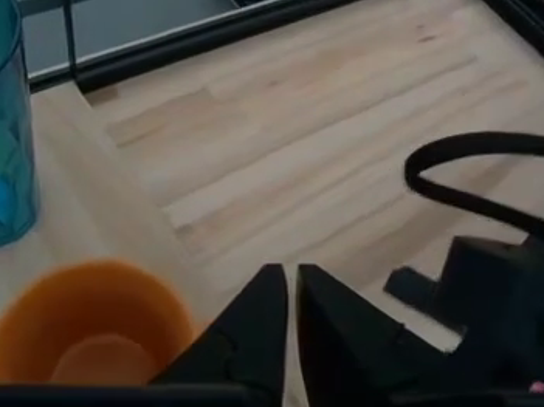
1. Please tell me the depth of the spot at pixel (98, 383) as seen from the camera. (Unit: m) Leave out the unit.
0.294
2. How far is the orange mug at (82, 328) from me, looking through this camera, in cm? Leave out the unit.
28.7
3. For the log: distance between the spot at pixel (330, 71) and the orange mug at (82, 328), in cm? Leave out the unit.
37.2
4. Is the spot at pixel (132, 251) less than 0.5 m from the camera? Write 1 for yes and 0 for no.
1
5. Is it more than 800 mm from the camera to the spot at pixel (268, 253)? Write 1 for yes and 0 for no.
0
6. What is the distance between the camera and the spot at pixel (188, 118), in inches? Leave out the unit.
18.1
